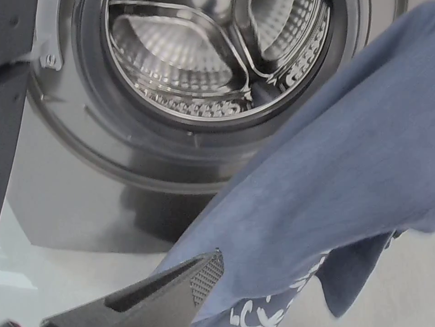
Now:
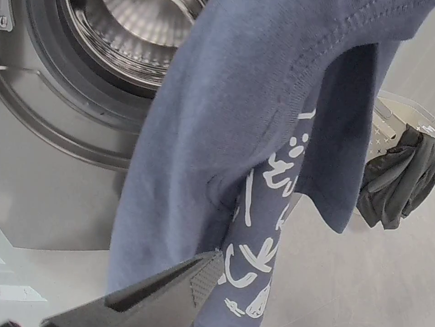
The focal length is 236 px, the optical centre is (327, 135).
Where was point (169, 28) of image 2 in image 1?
[190, 51]
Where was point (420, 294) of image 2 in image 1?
[405, 310]
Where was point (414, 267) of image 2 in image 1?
[401, 286]
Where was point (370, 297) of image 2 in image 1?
[358, 310]
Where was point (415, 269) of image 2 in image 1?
[402, 287]
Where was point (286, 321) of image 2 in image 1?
out of view
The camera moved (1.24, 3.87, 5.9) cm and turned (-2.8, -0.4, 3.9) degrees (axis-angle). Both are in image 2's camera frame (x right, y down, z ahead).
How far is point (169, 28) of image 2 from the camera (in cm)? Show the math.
In image 1: (190, 51)
Lens distortion: too large to triangulate
Depth: about 42.2 cm
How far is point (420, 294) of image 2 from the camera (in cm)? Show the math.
In image 1: (405, 310)
Lens distortion: too large to triangulate
Depth: about 63.0 cm
